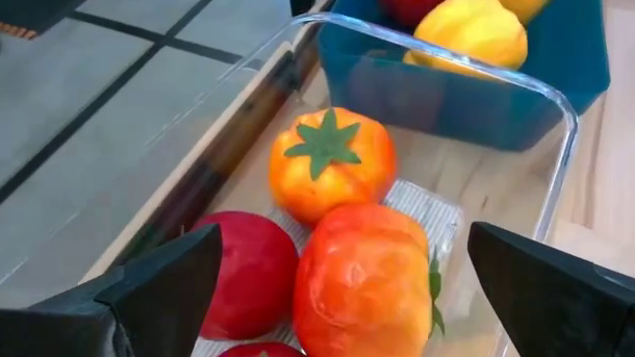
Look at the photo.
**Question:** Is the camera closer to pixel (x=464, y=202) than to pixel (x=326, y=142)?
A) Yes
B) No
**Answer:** B)

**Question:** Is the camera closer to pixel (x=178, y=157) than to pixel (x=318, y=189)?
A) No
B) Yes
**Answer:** A)

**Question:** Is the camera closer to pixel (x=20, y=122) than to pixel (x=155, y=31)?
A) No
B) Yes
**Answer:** B)

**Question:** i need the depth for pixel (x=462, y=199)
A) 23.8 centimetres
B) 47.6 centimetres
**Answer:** A)

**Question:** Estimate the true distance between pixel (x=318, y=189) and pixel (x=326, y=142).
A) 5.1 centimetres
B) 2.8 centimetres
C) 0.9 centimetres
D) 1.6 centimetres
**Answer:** B)

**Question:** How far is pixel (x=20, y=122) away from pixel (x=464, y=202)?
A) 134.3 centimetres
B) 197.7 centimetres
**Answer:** B)

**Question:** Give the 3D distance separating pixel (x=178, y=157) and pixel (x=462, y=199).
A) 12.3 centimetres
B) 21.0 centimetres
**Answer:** B)

